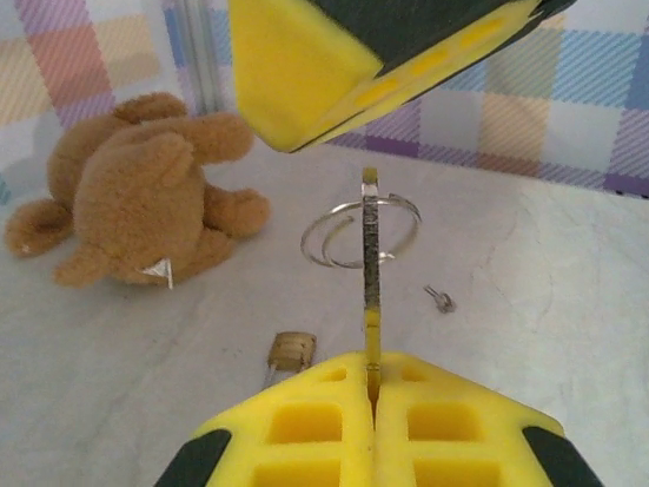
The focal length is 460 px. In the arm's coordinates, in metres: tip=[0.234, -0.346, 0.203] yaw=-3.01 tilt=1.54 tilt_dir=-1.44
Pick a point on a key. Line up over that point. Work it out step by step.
Key: at (371, 264)
Spot straight below the gripper: (374, 380)
Offset right in the picture ≈ 0.000 m
Offset up in the picture ≈ -0.001 m
Picture right, in the arm's axes = (cos(yaw), sin(yaw)) = (cos(-3.01), sin(-3.01)) = (-0.991, -0.131)
Picture up, in the arm's axes = (-sin(yaw), cos(yaw)) = (0.131, -0.991)
Move = offset right × picture right + offset up × picture up = 0.000 × (-0.991, -0.131) + (-0.001) × (0.131, -0.991) = (0.000, 0.001) m
Target = tip + move = (0.234, -0.346) + (0.000, 0.001) = (0.234, -0.345) m
Length of the move = √(0.000² + 0.001²) = 0.001 m
Lined up to begin with (within 0.02 m)? 0.001 < 0.02, so yes
